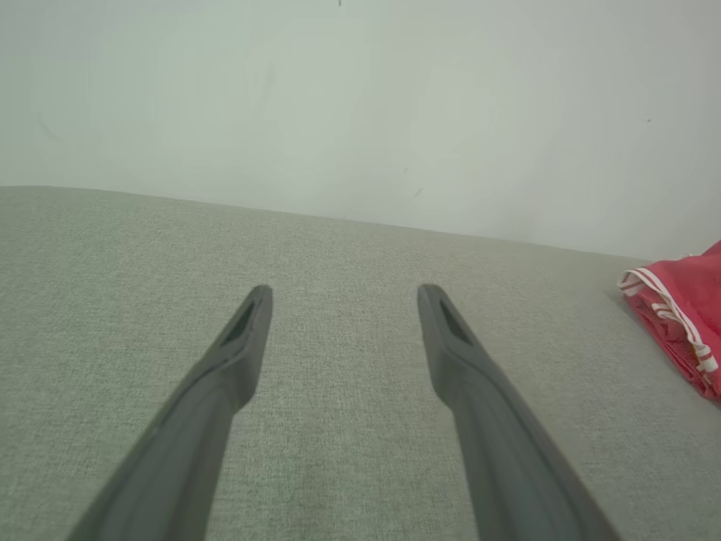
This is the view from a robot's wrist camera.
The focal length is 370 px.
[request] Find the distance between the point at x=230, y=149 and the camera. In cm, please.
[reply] I'd say 54.9 cm.
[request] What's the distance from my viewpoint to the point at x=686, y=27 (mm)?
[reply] 577 mm.
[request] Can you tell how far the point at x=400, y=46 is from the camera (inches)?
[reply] The camera is 20.4 in from the point at x=400, y=46.
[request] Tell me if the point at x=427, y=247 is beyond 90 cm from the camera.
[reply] No.
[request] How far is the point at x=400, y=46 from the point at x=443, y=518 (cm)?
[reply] Straight line: 55.6 cm.
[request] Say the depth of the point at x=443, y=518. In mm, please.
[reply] It's about 177 mm away.
